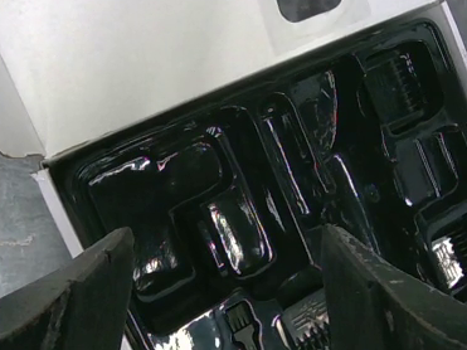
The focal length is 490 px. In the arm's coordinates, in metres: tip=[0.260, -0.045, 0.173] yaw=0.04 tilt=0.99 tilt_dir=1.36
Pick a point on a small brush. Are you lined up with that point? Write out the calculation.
Small brush: pixel (241, 320)
Going straight down, the gripper lands at: (140, 222)
Offset right in the image ≈ 0.050 m
Offset up in the image ≈ -0.053 m
Image right, in the arm's axes = (cos(yaw), sin(yaw)) = (cos(0.04), sin(0.04)) = (0.999, 0.040)
Image up, in the arm's axes = (-sin(yaw), cos(yaw)) = (-0.040, 0.999)
Move = offset right * image right + offset up * image up = 0.050 * (0.999, 0.040) + (-0.053) * (-0.040, 0.999) = (0.052, -0.051) m
Goal = tip + move = (0.260, -0.045) + (0.052, -0.051) = (0.312, -0.096) m
Length of the move = sqrt(0.052^2 + (-0.051)^2) = 0.073 m
Lined up (within 0.02 m)? 0.073 >= 0.02, so no
